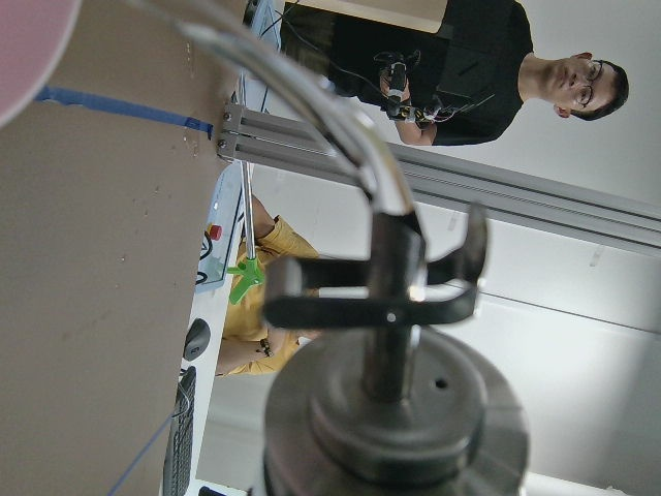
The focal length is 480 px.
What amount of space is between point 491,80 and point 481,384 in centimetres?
112.6

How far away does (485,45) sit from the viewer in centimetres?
113.7

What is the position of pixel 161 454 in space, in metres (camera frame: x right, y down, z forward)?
(-0.241, 0.294, 0.675)

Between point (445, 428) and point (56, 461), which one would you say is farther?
point (56, 461)

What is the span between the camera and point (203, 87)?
19.84 inches

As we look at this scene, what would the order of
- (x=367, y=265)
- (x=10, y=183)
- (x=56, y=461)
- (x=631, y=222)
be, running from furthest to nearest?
(x=631, y=222), (x=56, y=461), (x=10, y=183), (x=367, y=265)

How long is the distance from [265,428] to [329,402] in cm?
2.7

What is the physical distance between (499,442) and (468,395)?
18 mm

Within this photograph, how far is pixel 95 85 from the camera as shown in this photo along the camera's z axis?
31.2 cm

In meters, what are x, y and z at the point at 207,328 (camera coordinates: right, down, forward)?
(-0.280, 0.184, 1.074)

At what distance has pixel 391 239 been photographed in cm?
15.5

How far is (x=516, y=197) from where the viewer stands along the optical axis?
571 millimetres

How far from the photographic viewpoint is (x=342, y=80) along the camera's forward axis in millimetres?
1533

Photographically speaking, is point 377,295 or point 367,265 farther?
point 367,265

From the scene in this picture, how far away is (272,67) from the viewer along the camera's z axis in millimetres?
206

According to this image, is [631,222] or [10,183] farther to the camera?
[631,222]

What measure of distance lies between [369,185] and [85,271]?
0.901 ft

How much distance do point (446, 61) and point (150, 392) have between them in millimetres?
983

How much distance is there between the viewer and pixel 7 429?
11.95 inches

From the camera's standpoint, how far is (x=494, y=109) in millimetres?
1506

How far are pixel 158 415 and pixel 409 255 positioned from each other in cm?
57.3

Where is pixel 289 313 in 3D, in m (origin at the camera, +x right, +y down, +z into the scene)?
(-0.013, 0.022, 0.153)

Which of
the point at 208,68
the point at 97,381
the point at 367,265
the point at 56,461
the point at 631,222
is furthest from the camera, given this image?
the point at 631,222
